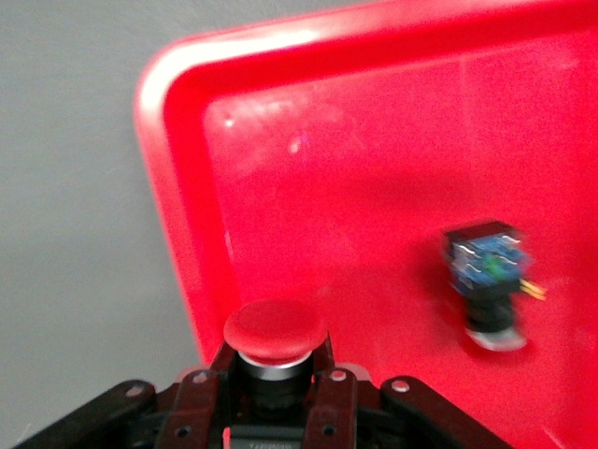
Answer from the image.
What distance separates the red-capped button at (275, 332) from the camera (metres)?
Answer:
0.130 metres
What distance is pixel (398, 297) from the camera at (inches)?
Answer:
9.1 inches
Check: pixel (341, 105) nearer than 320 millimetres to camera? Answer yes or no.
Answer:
yes
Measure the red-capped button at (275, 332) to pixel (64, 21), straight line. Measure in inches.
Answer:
7.8 inches
